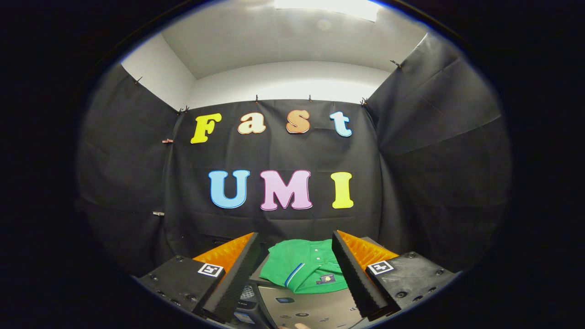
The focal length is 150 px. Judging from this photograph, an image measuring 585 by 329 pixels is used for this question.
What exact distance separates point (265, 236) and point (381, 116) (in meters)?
1.426

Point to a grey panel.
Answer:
(315, 306)

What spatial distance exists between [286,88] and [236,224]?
154.1cm

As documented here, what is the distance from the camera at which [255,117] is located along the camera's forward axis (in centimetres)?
121.6

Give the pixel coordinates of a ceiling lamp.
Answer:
(327, 7)

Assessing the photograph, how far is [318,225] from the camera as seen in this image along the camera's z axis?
3.216 ft

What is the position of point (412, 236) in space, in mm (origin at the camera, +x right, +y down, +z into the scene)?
(791, 512, 684)

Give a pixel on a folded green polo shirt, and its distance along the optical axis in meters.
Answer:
(304, 269), 0.320 meters

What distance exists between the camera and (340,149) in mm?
1167

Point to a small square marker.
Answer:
(210,269)

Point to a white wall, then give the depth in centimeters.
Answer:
(283, 82), 141.4 centimeters

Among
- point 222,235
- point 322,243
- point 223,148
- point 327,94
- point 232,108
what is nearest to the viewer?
point 322,243

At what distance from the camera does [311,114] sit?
125.7 centimetres

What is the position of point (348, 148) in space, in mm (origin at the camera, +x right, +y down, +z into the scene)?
(437, -210, 1174)

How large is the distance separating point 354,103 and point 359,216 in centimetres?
126.2

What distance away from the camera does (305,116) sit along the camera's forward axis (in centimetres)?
124.6

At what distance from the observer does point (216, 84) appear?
1429 mm

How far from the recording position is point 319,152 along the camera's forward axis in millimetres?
1149

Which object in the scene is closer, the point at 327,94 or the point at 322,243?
the point at 322,243

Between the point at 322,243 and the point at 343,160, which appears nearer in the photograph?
the point at 322,243

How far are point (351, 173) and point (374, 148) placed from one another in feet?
1.232

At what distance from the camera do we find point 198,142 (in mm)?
1112
